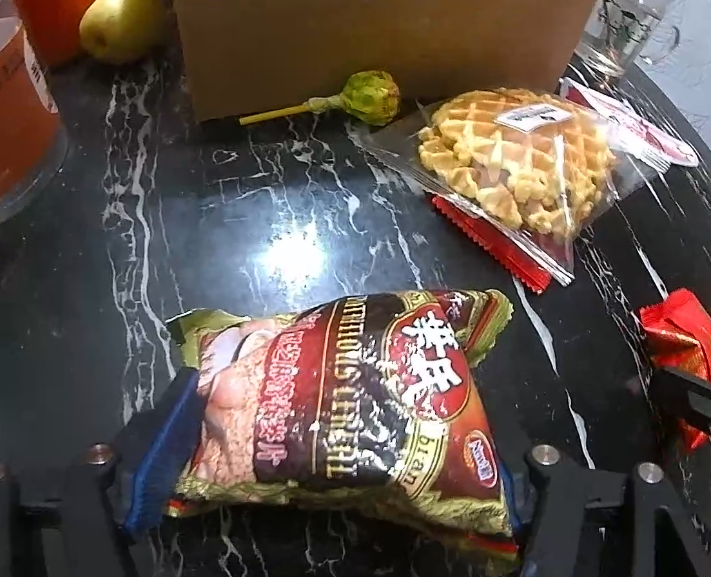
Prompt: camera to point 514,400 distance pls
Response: 13.3 cm.

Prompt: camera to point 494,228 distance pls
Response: 15.0 cm.

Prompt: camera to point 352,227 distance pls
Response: 15.6 cm.

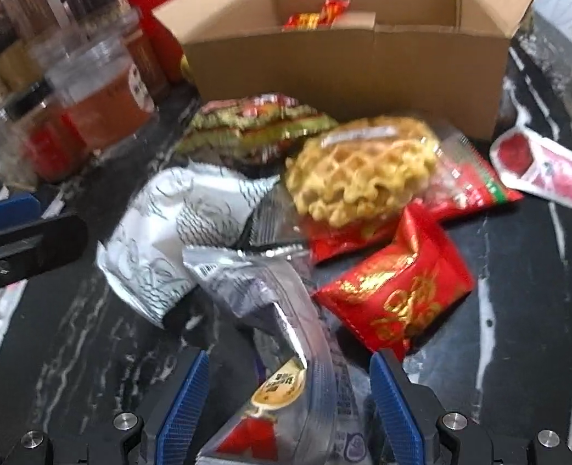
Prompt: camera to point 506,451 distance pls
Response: 6.0 cm.

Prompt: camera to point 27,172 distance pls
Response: 30.4 cm.

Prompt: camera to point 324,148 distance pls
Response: 18.1 cm.

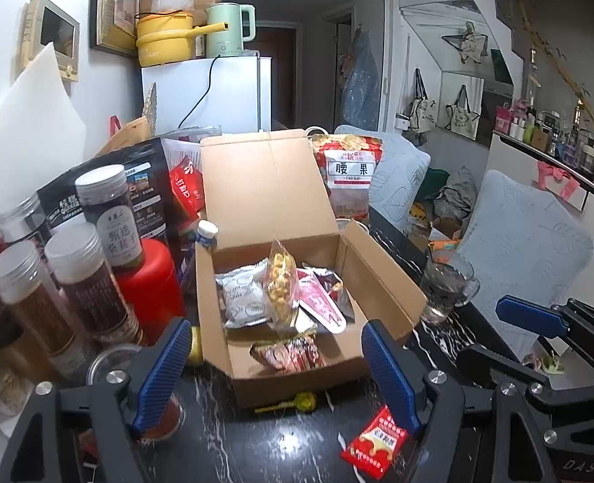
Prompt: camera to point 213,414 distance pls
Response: 28.6 cm.

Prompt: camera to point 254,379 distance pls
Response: 25.4 cm.

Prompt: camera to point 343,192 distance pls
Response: 60.6 cm.

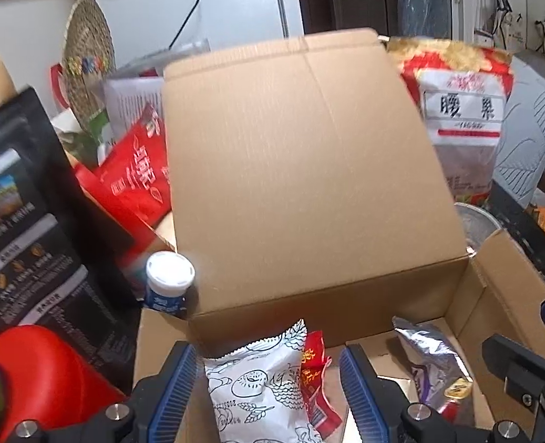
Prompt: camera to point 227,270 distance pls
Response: 23.1 cm.

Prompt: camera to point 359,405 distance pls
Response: 8.3 cm.

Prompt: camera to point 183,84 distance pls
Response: 28.6 cm.

